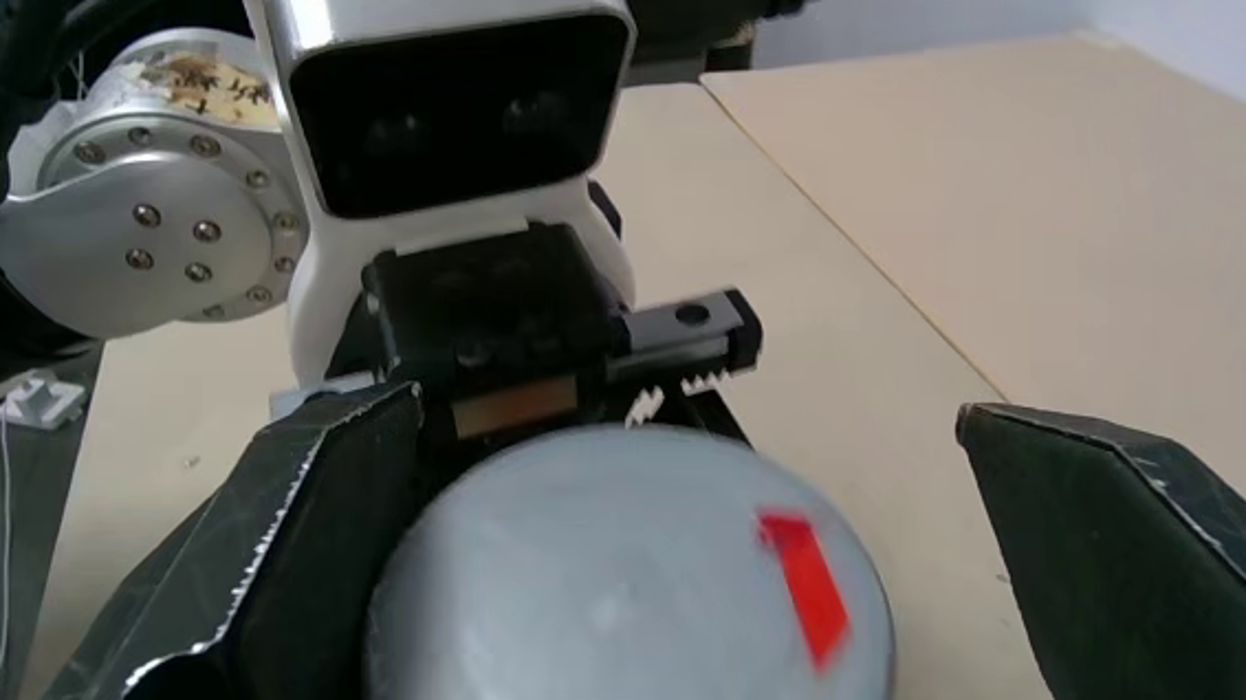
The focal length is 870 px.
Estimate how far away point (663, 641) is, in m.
0.073
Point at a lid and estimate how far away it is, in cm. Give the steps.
Position in the image: (632, 635)
Opposite edges: (380, 588), (893, 673)
Span in pixels = sqrt((893 - 380)^2 + (673 - 588)^2) = 520 px
Real span ≈ 4.6 cm
Depth = focal length * real span / span in pixels = 870 * 4.6 / 520 = 7.7 cm
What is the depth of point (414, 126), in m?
0.110
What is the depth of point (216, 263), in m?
0.196
